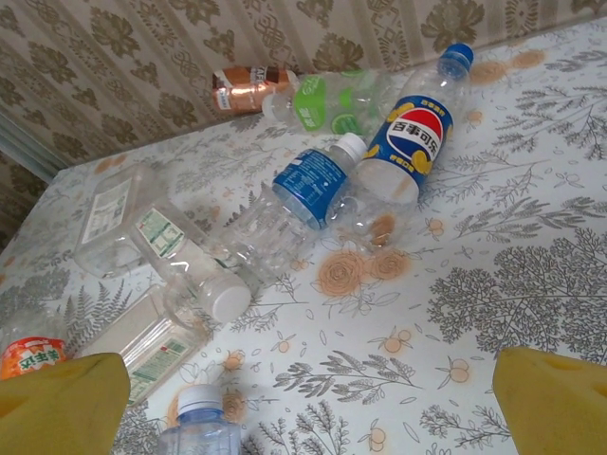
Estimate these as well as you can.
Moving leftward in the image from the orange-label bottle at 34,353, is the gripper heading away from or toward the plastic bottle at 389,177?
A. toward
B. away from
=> B
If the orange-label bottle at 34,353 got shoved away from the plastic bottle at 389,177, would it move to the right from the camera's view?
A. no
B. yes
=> A
